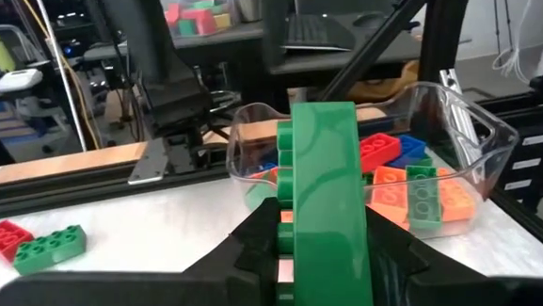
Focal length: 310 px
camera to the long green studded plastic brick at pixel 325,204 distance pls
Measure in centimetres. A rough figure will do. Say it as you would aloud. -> eight centimetres
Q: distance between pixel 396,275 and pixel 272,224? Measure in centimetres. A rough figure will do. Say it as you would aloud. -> three centimetres
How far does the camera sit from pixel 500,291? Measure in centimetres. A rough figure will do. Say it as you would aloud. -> three centimetres
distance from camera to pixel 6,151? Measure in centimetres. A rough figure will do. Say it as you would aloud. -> one hundred forty-seven centimetres
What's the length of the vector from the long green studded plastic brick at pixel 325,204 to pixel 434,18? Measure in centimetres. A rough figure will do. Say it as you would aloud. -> thirty-nine centimetres
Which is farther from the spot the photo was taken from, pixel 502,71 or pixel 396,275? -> pixel 502,71
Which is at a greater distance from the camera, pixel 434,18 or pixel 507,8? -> pixel 507,8
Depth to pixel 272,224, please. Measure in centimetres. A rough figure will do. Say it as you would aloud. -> eight centimetres
